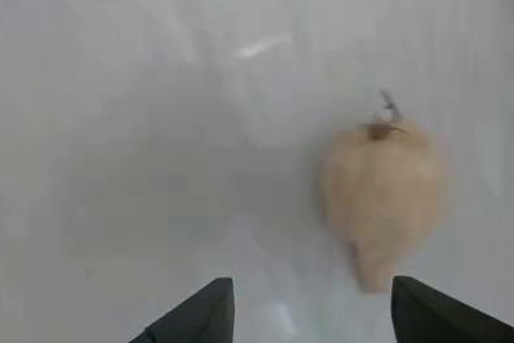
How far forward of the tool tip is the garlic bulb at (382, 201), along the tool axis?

Roughly 2.3 centimetres

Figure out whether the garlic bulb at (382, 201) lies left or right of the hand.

Right

